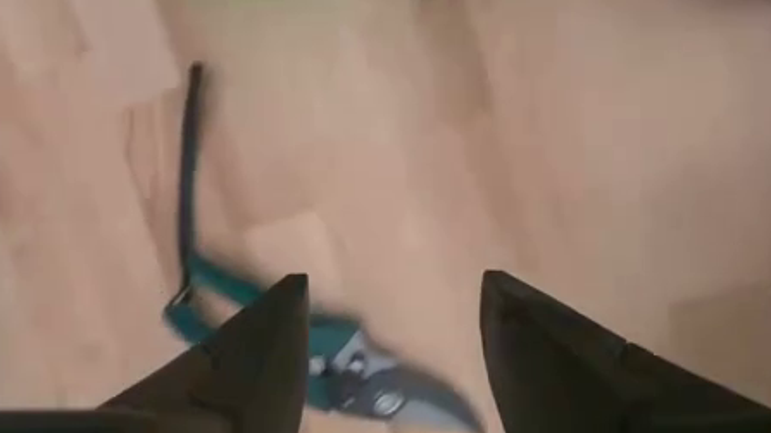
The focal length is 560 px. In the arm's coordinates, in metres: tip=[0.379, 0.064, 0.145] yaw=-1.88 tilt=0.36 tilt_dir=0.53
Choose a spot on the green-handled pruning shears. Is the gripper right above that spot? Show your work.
Green-handled pruning shears: at (342, 366)
Where the gripper would land: (459, 202)
Error right in the picture ≈ -0.050 m
Error up in the picture ≈ -0.079 m
Picture right, in the arm's axes = (cos(yaw), sin(yaw)) = (cos(-1.88), sin(-1.88)) = (-0.304, -0.953)
Picture up, in the arm's axes = (-sin(yaw), cos(yaw)) = (0.953, -0.304)
Move = error right × picture right + error up × picture up = -0.050 × (-0.304, -0.953) + (-0.079) × (0.953, -0.304) = (-0.060, 0.072) m
New position = tip + move = (0.379, 0.064) + (-0.060, 0.072) = (0.319, 0.136) m
Length of the move = √((-0.060)² + 0.072²) = 0.094 m
Lined up (within 0.02 m)? 0.094 ≥ 0.02, so no
